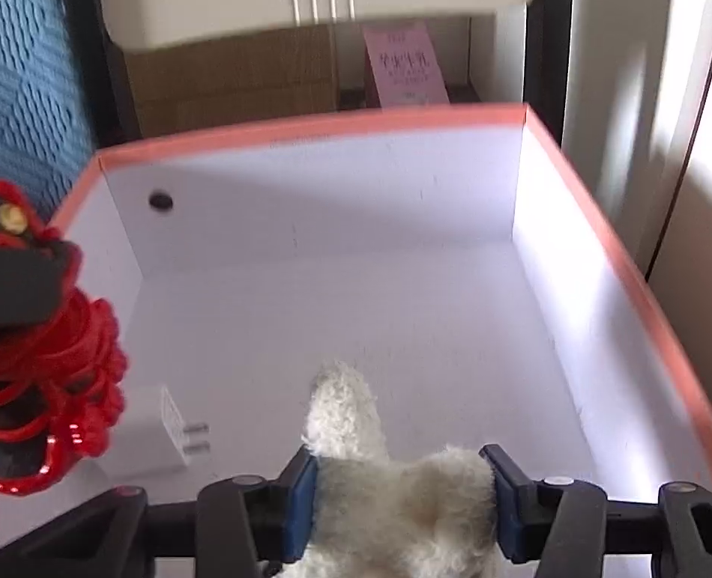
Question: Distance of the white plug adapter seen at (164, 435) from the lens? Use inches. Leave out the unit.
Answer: 10.7

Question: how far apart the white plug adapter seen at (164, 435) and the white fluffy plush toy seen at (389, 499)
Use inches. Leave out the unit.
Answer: 7.6

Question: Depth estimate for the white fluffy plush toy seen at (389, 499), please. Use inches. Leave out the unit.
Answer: 4.5

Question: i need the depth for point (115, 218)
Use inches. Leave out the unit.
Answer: 14.9

